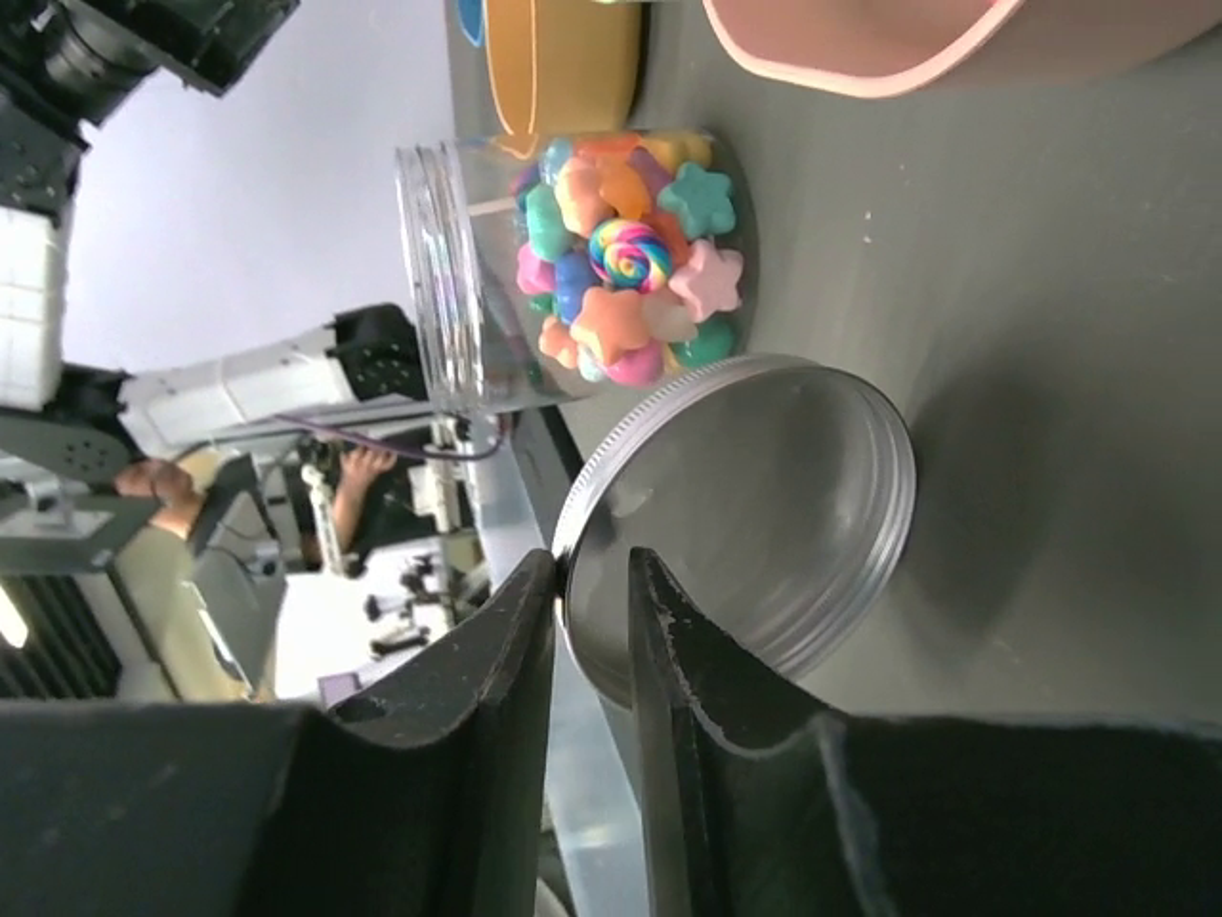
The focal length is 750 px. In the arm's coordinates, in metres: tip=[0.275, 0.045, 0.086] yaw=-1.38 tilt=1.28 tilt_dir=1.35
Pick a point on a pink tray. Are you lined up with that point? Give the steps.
Pink tray: pixel (867, 48)
Spot straight below the gripper: (716, 543)
Offset right in the picture ~ -0.004 m
Offset up in the picture ~ 0.092 m
Picture right, in the arm's axes = (cos(yaw), sin(yaw)) = (cos(-1.38), sin(-1.38)) = (0.190, -0.982)
Picture up, in the arm's axes = (-sin(yaw), cos(yaw)) = (0.982, 0.190)
Move = offset right * picture right + offset up * picture up = -0.004 * (0.190, -0.982) + 0.092 * (0.982, 0.190) = (0.090, 0.021) m
Target = tip + move = (0.275, 0.045) + (0.090, 0.021) = (0.365, 0.066) m
Distance to move = sqrt(0.090**2 + 0.021**2) = 0.092 m
Lined up (within 0.02 m)? 0.092 >= 0.02, so no
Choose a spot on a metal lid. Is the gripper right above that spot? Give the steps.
Metal lid: pixel (766, 472)
Spot straight below the gripper: (716, 543)
Offset right in the picture ~ -0.002 m
Offset up in the picture ~ 0.015 m
Picture right, in the arm's axes = (cos(yaw), sin(yaw)) = (cos(-1.38), sin(-1.38)) = (0.190, -0.982)
Picture up, in the arm's axes = (-sin(yaw), cos(yaw)) = (0.982, 0.190)
Move = offset right * picture right + offset up * picture up = -0.002 * (0.190, -0.982) + 0.015 * (0.982, 0.190) = (0.014, 0.005) m
Target = tip + move = (0.275, 0.045) + (0.014, 0.005) = (0.289, 0.050) m
Distance to move = sqrt(0.014**2 + 0.005**2) = 0.015 m
Lined up (within 0.02 m)? 0.015 < 0.02, so yes
